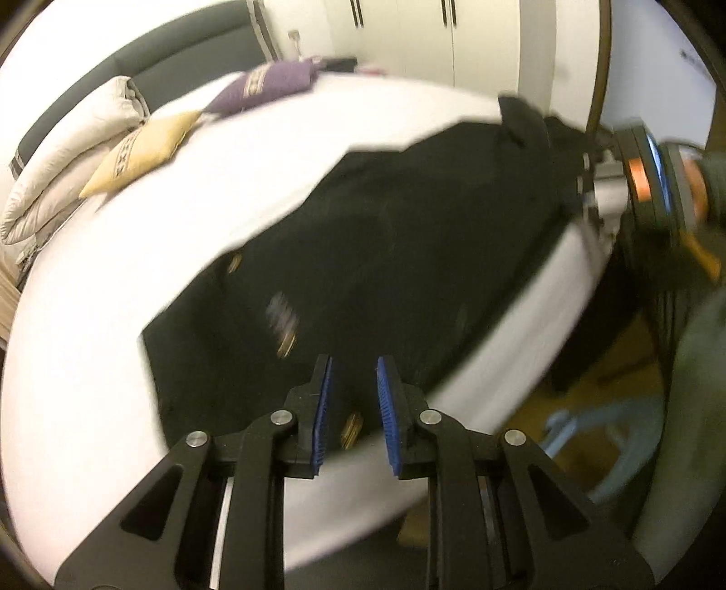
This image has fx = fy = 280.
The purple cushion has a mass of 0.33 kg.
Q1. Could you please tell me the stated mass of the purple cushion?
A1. 0.33 kg

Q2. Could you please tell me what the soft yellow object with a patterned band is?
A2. It is a cushion.

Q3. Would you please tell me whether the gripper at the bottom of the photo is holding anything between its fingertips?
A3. No, there is nothing gripped between its fingertips, which are apart.

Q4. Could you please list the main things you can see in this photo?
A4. Bed, cushions, folded bedding, headboard, dark cloth, cabinets, gripper fingers

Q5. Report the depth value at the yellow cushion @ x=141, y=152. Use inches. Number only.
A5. 24.4

